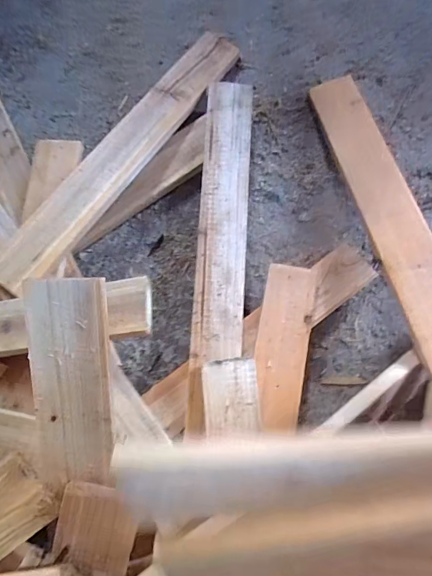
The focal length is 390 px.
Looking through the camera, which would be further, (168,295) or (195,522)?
(168,295)

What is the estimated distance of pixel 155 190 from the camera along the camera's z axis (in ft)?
1.80

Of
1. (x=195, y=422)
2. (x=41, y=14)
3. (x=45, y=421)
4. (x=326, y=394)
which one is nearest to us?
(x=45, y=421)

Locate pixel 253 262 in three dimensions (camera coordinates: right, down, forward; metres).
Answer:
(0.051, -0.034, 0.548)

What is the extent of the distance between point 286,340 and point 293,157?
28.1 centimetres

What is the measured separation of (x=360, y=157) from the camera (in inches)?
20.86

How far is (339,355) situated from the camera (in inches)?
20.30

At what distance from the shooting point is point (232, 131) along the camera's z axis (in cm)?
55.1

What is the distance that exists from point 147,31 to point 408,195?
18.11 inches

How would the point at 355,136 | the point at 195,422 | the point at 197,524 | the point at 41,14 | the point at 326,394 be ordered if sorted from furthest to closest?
1. the point at 41,14
2. the point at 355,136
3. the point at 326,394
4. the point at 195,422
5. the point at 197,524

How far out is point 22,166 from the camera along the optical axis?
0.55m

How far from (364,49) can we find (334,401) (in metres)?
0.53

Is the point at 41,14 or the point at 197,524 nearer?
the point at 197,524

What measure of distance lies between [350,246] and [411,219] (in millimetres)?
84

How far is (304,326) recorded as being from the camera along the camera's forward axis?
0.48m

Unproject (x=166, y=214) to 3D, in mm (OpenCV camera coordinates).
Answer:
(-73, -104, 570)

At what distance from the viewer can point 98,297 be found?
301mm

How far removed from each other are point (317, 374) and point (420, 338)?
5.21 inches

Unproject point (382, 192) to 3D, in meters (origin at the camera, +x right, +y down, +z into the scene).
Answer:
(0.209, -0.118, 0.510)

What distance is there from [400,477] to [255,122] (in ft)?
1.70

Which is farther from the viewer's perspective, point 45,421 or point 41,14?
point 41,14

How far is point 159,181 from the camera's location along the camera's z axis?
1.799 ft

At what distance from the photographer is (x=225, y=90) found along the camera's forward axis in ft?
1.83
